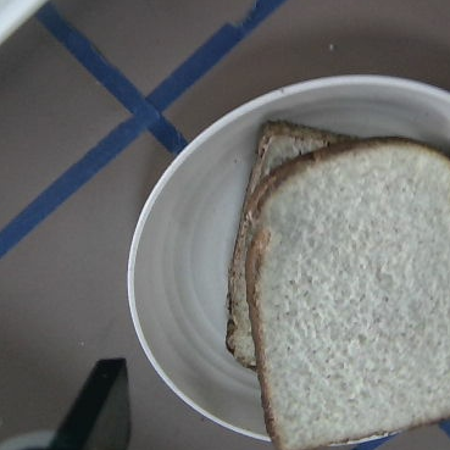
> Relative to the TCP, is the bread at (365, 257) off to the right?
Yes
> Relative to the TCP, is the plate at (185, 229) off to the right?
No
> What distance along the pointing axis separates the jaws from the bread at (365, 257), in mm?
83 mm or so.
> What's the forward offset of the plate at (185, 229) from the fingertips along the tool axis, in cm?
The plate at (185, 229) is 10.6 cm ahead.
